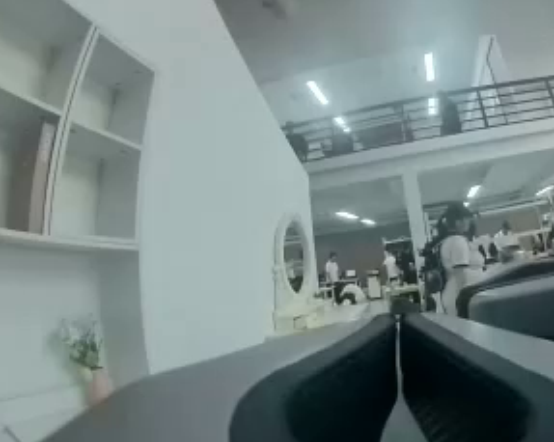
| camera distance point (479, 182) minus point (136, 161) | 3.15 m |
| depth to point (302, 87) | 5.10 m |
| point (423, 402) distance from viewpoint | 0.09 m |
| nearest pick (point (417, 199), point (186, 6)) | point (186, 6) |
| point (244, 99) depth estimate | 1.99 m |
